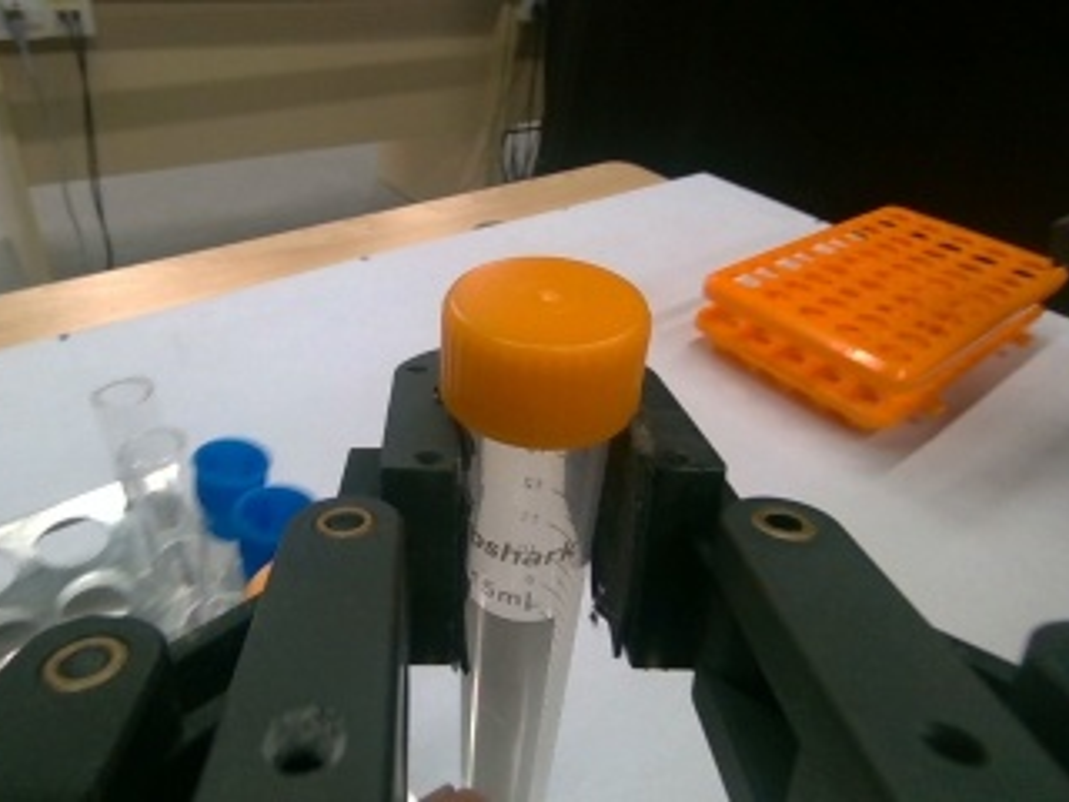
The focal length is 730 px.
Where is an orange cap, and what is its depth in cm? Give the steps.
Location: (546, 342)
Edge pixels: (442, 354), (643, 354)
Span in the image = 643 - 442 = 201 px
Real span ~ 2.3 cm
Depth = focal length * real span / span in the image = 730 * 2.3 / 201 = 8.4 cm
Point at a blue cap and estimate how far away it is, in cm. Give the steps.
Location: (228, 459)
Edge pixels: (198, 497), (254, 445)
Span in the image = sqrt((254 - 198)**2 + (497 - 445)**2) = 76 px
Real span ~ 1.6 cm
Depth = focal length * real span / span in the image = 730 * 1.6 / 76 = 15.4 cm
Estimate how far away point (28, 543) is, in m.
0.195
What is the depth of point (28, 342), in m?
0.424
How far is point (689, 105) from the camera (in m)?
1.407
